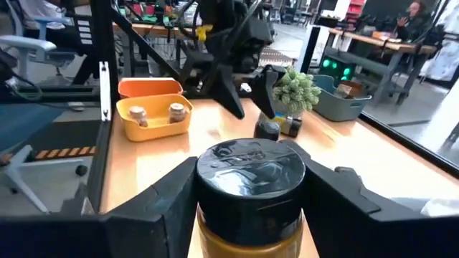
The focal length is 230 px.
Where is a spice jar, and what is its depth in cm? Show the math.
Position in the image: (177, 114)
Edge pixels: (177, 103), (177, 122)
Span in pixels = 122 - 103 = 19 px
Actual span ≈ 4.2 cm
Distance = focal length × actual span / span in pixels = 230 × 4.2 / 19 = 50.8 cm
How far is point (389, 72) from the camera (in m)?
3.331
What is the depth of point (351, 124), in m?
0.699
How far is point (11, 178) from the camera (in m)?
1.232
